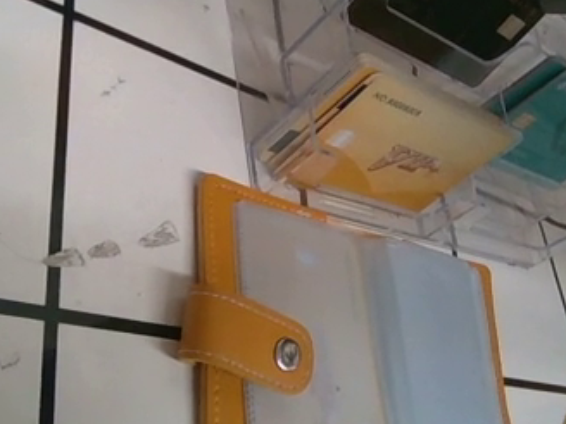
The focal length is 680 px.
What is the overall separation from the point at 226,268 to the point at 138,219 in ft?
0.10

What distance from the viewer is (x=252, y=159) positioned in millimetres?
246

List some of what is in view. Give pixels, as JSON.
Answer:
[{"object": "clear compartmented plastic tray", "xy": [289, 30]}]

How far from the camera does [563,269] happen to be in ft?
1.32

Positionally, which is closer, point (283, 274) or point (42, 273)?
point (42, 273)

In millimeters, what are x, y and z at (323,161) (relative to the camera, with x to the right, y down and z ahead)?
(14, -18, 247)

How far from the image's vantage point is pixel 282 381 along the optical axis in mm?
195

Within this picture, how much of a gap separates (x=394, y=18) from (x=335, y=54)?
0.02m

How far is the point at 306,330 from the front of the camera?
207 millimetres

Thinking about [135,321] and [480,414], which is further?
[480,414]

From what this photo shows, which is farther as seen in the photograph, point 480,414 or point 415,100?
point 480,414

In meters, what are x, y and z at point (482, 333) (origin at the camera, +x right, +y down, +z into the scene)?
(0.081, 0.049, 0.290)

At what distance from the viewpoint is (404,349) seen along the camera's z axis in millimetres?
250

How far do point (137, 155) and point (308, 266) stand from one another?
6.9 cm

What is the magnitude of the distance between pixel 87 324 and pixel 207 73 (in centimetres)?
11.1

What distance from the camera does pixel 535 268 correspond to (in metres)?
0.38

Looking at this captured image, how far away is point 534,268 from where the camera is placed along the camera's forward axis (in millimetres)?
376

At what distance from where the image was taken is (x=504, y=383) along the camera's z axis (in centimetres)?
29.5
